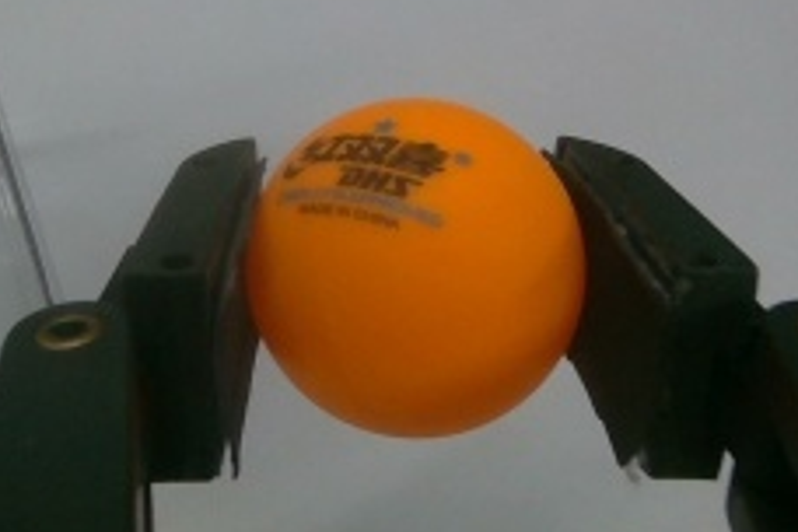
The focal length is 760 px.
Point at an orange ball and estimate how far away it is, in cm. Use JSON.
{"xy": [418, 250], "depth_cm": 6.8}
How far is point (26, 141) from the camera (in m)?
0.244
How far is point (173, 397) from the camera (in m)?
0.075
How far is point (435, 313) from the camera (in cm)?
6.9
